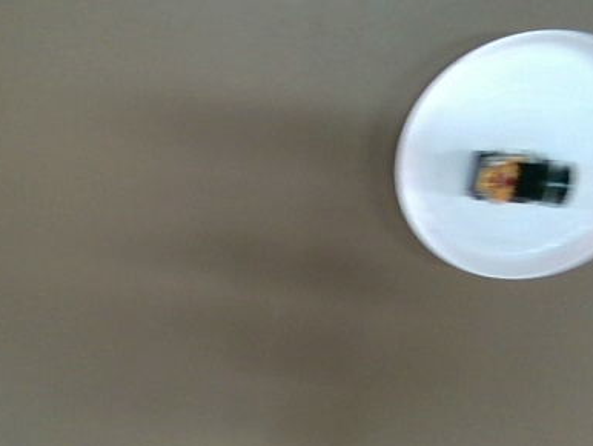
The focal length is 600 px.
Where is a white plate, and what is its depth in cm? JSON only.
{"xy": [561, 96], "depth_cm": 42.9}
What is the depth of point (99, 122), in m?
0.48
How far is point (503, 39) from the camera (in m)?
0.41
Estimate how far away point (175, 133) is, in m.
0.48
